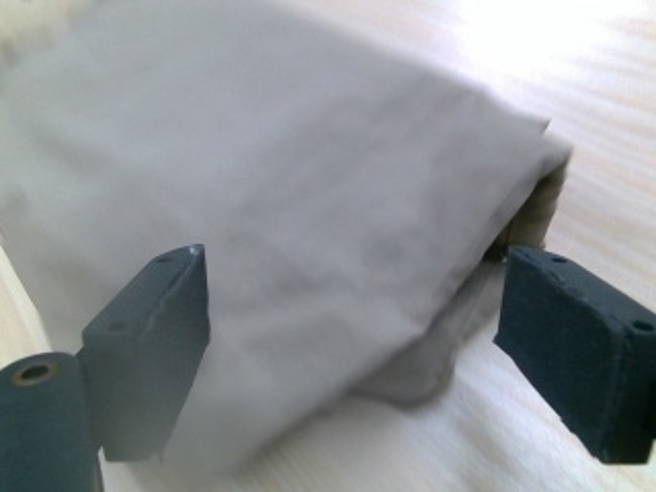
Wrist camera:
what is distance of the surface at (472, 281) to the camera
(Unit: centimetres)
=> 15.9 centimetres.
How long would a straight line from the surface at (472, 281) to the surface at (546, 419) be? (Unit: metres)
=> 0.049 metres.
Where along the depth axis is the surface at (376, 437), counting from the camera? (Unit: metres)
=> 0.138 metres.
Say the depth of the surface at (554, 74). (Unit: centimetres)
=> 21.7 centimetres.
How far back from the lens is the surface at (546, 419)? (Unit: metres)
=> 0.132 metres.
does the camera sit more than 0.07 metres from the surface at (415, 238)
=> Yes.
